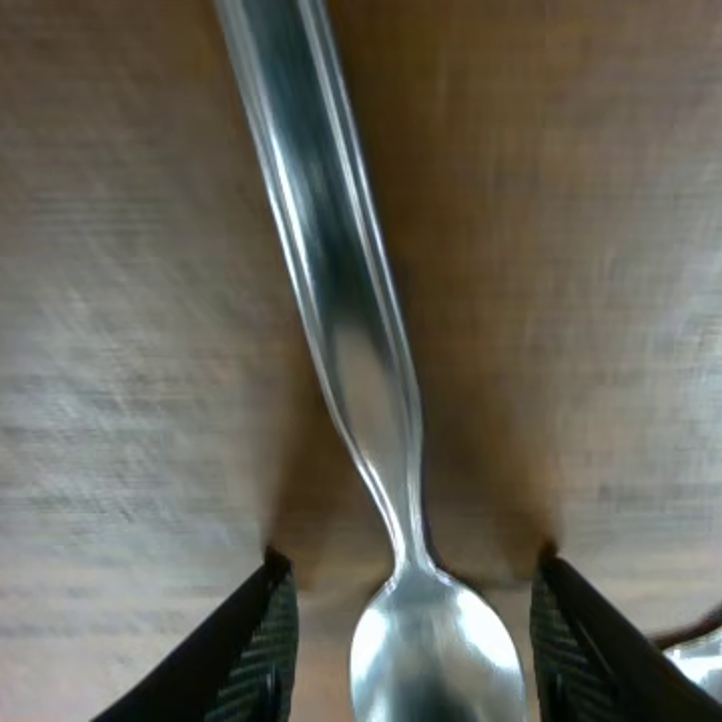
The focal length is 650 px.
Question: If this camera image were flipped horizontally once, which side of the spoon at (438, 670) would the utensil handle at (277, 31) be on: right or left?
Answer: right

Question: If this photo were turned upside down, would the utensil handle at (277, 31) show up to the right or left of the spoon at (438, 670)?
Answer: right

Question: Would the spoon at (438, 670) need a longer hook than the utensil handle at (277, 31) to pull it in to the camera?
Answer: yes

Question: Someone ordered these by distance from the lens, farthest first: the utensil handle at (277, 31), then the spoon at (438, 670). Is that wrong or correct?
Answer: wrong

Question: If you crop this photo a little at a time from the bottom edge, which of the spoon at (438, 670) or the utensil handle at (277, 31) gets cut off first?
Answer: the spoon

